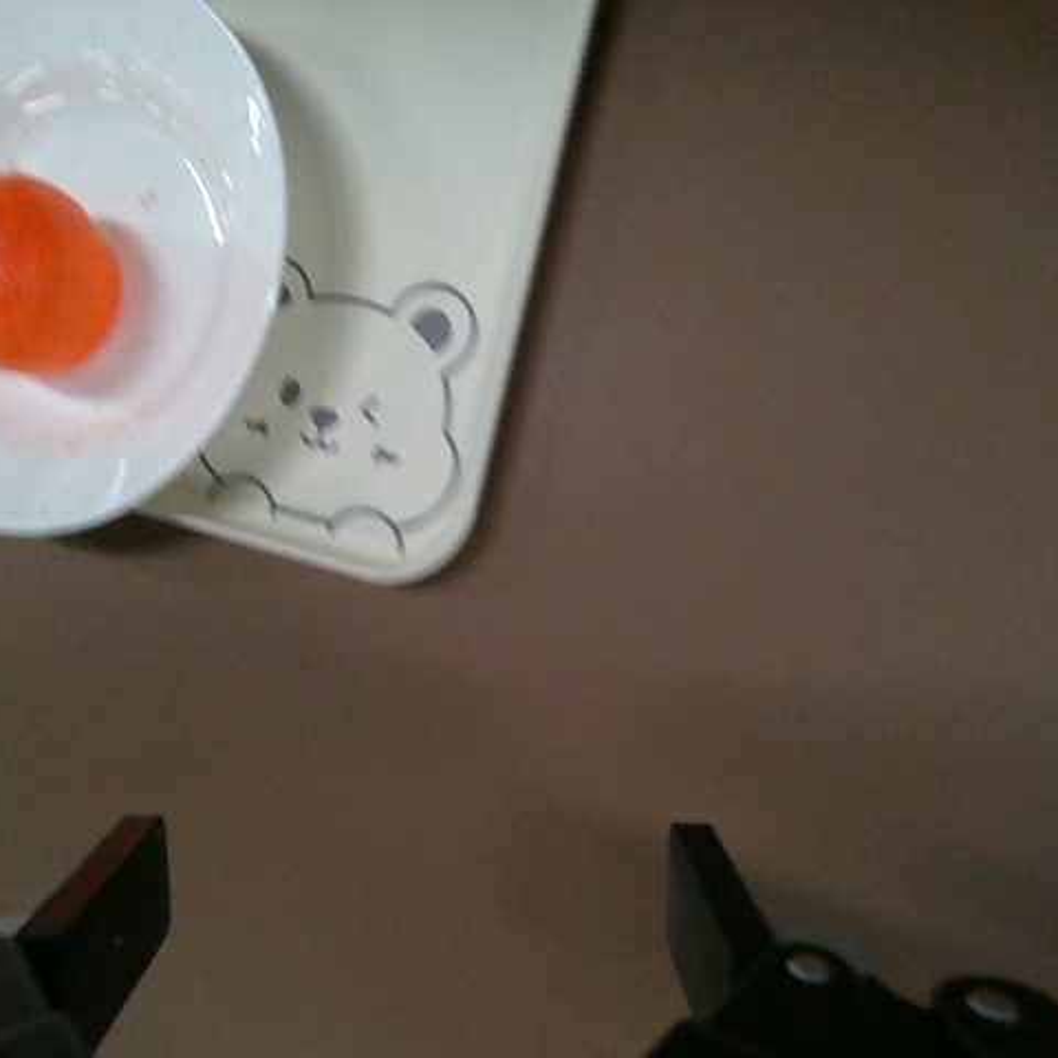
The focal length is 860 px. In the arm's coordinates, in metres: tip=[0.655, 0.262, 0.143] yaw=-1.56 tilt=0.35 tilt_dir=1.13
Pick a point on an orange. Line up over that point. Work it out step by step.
Orange: pixel (14, 270)
Spot straight below the gripper: (577, 709)
Offset right in the picture ≈ -0.192 m
Offset up in the picture ≈ 0.162 m
Picture right, in the arm's axes = (cos(yaw), sin(yaw)) = (cos(-1.56), sin(-1.56)) = (0.011, -1.000)
Picture up, in the arm's axes = (-sin(yaw), cos(yaw)) = (1.000, 0.011)
Move = offset right · picture right + offset up · picture up = -0.192 · (0.011, -1.000) + 0.162 · (1.000, 0.011) = (0.160, 0.194) m
New position = tip + move = (0.655, 0.262) + (0.160, 0.194) = (0.815, 0.456) m
Distance to move = √(0.160² + 0.194²) = 0.251 m
Lined up before the move (within 0.02 m)? 0.251 ≥ 0.02, so no
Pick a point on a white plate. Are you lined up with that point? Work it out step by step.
White plate: pixel (126, 100)
Spot straight below the gripper: (577, 709)
Offset right in the picture ≈ -0.177 m
Offset up in the picture ≈ 0.244 m
Picture right, in the arm's axes = (cos(yaw), sin(yaw)) = (cos(-1.56), sin(-1.56)) = (0.011, -1.000)
Picture up, in the arm's axes = (-sin(yaw), cos(yaw)) = (1.000, 0.011)
Move = offset right · picture right + offset up · picture up = -0.177 · (0.011, -1.000) + 0.244 · (1.000, 0.011) = (0.242, 0.180) m
New position = tip + move = (0.655, 0.262) + (0.242, 0.180) = (0.897, 0.442) m
Distance to move = √(0.242² + 0.180²) = 0.302 m
Lined up (within 0.02 m)? 0.302 ≥ 0.02, so no
